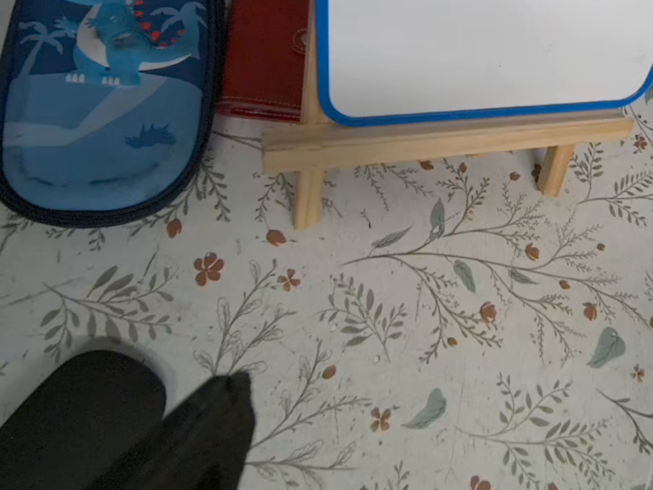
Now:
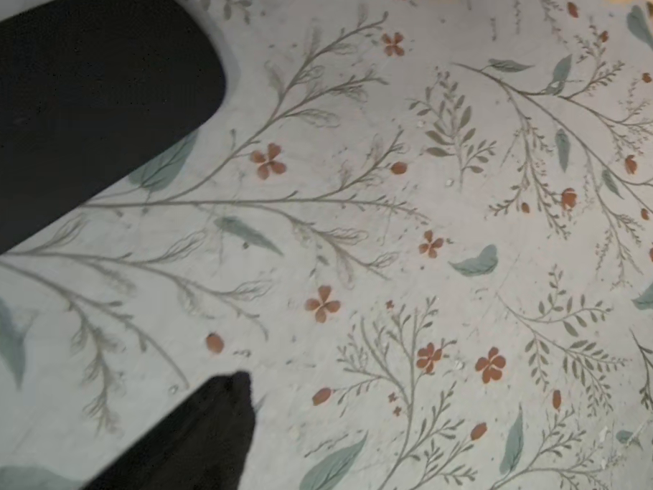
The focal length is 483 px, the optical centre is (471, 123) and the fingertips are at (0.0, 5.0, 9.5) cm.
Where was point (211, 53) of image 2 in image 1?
[147, 372]
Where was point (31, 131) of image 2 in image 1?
out of view
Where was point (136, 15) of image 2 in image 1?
[83, 379]
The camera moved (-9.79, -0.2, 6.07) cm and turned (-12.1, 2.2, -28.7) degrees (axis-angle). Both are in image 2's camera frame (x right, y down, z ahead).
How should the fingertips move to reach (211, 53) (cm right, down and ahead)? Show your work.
In image 1: (147, 372)
Lens distortion: small
Without the rotation = (147, 372) rotated by (12.1, -2.2, 28.7) degrees = (81, 82)
Parallax in x = 81 - 211 = -130 px
Pixels from centre = 81 - 471 = -390 px
Depth = (focal length · move right - pixels from centre · move ahead) / parallax = (483 · (-9.79) - (-390) · 6.07) / (-130) = (-4728.57 - (-2367.3)) / (-130) = -2361.27 / (-130) = 18.2 cm
Right of the camera = (x - centre x) · depth / focal length = (211 - 471) · 18.2 / 483 = -9.8 cm
Down from the camera = (y - centre y) · depth / focal length = (53 - 123) · 18.2 / 483 = -2.6 cm
Offset = (right, down, depth) - fingertips = (-9.8, -2.6, 18.2) - (0.0, 5.0, 9.5) = (-9.8, -7.6, 8.7) cm
Would closing now pinch that exact spot? no
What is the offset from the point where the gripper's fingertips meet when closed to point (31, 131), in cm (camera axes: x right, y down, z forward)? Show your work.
In image 1: out of view, so can't triangulate
Depth by eye ≈ 15.4 cm
Right of the camera = (x - centre x) · depth / focal length = (31 - 471) · 15.4 / 483 = -14.0 cm
Down from the camera = (y - centre y) · depth / focal length = (131 - 123) · 15.4 / 483 = 0.3 cm
Offset = (right, down, depth) - fingertips = (-14.0, 0.3, 15.4) - (0.0, 5.0, 9.5) = (-14.0, -4.7, 5.9) cm
Would closing now pinch that exact spot? no
